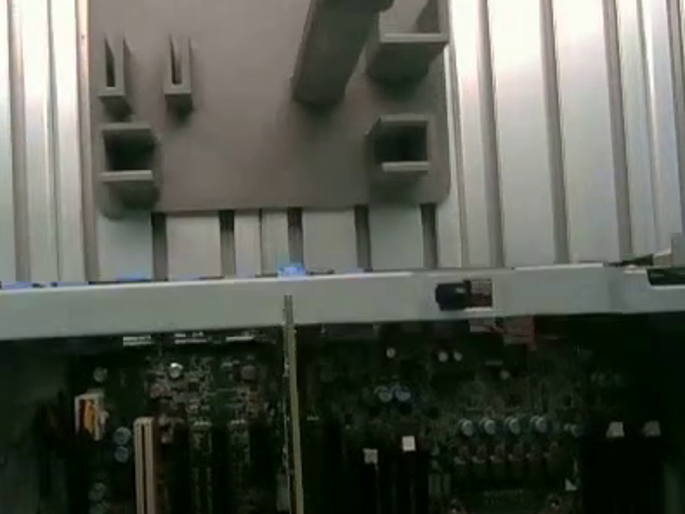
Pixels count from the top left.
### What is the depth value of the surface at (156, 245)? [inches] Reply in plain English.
Approximately 15.5 inches.

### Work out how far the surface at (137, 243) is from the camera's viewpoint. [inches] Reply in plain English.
It's 15.3 inches away.

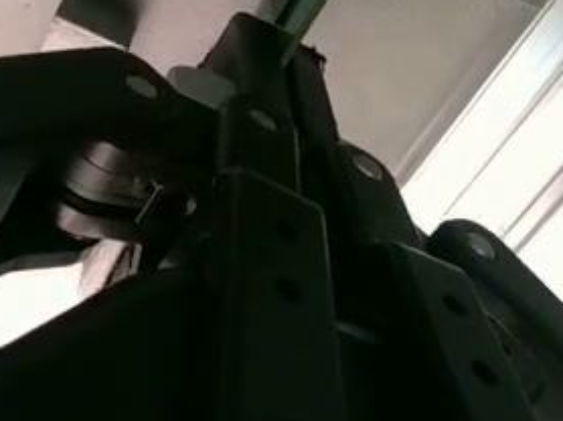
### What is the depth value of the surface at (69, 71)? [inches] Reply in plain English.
Approximately 4.3 inches.

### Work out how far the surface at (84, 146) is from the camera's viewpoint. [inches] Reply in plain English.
It's 4.1 inches away.

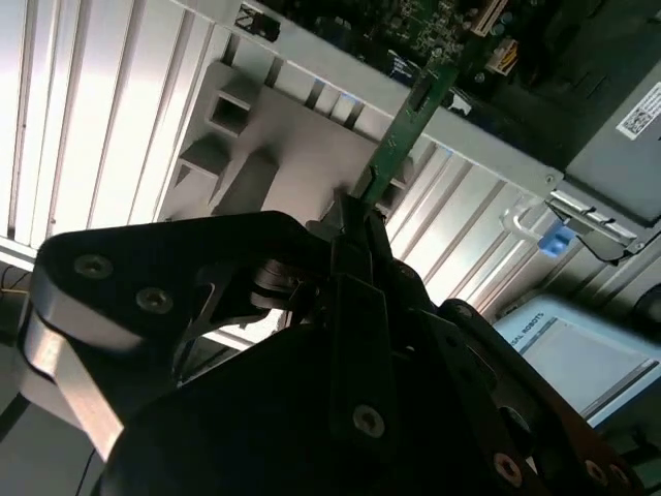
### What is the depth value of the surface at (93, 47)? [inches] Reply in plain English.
Approximately 13.6 inches.

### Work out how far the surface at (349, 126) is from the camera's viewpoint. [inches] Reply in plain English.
It's 14.8 inches away.

